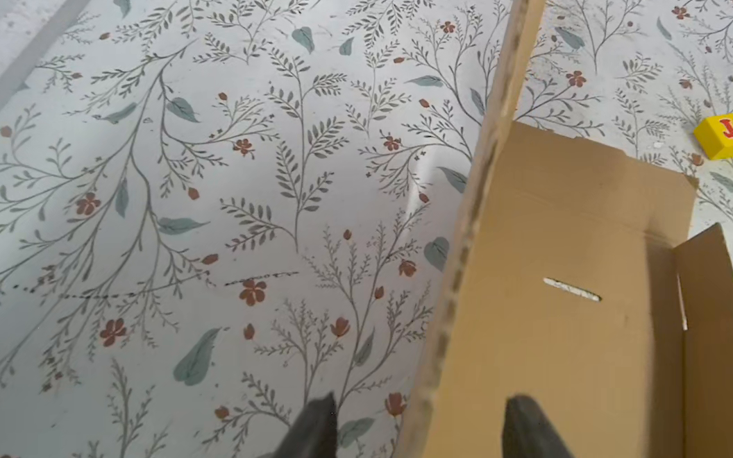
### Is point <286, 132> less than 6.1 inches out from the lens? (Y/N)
N

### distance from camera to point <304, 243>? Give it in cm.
32.4 centimeters

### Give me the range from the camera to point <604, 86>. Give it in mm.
374 millimeters

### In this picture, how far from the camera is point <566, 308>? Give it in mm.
297 millimeters

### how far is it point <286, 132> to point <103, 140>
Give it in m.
0.128 meters

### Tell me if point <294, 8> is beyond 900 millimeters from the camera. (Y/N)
N

